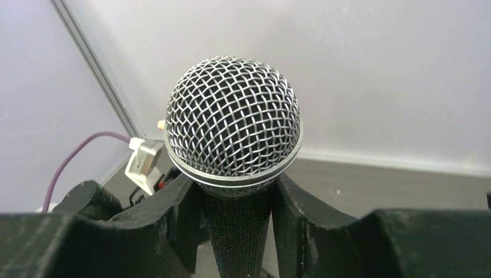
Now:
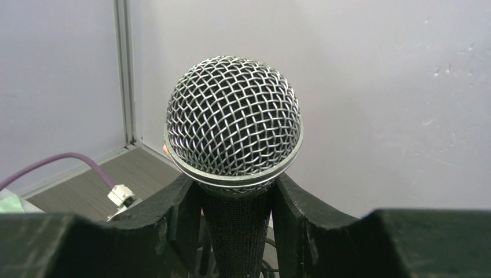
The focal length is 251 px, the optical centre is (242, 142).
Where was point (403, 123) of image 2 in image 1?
[329, 17]
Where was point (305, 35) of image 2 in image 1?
out of view
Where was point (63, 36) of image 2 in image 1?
[43, 76]
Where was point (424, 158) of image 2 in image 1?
[358, 38]
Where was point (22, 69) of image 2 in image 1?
[26, 115]
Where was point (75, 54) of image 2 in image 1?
[59, 86]
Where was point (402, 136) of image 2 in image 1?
[333, 28]
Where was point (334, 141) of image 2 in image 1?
[287, 59]
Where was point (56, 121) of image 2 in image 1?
[71, 146]
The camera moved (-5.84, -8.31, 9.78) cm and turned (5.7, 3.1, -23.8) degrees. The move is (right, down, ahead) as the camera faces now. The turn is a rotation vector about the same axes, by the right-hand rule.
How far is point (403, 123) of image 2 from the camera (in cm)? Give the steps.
Match in image 1: (329, 17)
Lens distortion: small
With the camera's turn undone = (329, 17) rotated by (-5.7, -3.1, 23.8) degrees = (347, 88)
Parallax in x = 347 - 403 = -56 px
Pixels from centre = 347 - 242 = 105 px
Depth = (focal length * move right - pixels from centre * move ahead) / parallax = (251 * (-5.84) - 105 * 9.78) / (-56) = (-1465.84 - 1026.9) / (-56) = -2492.74 / (-56) = 44.5 cm
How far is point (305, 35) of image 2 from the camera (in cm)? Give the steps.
Match in image 1: out of view, so can't triangulate
Estimated depth: about 47.6 cm
